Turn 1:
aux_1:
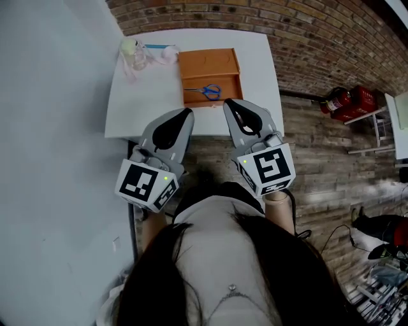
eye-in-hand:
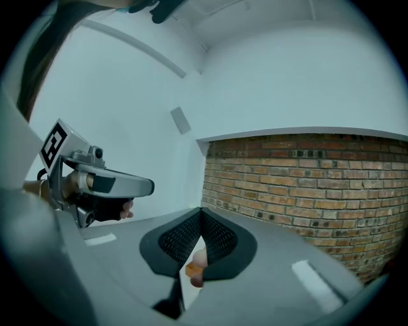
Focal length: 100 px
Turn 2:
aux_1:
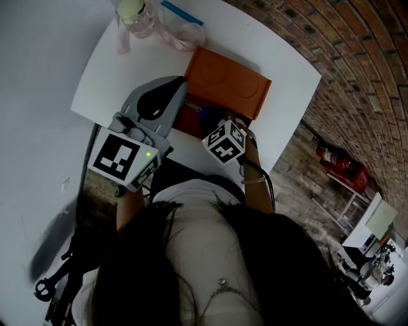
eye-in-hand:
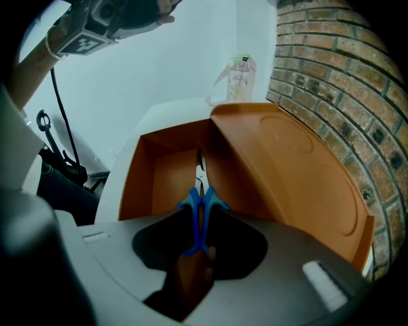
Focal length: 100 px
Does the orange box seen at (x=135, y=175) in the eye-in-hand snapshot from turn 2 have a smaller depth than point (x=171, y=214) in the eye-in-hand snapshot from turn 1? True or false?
True.
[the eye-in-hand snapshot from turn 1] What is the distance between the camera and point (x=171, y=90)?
Roughly 0.777 m.
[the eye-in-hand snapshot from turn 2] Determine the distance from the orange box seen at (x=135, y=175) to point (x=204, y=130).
Roughly 0.122 m.
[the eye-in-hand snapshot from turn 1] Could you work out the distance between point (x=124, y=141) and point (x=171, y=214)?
Roughly 0.619 m.
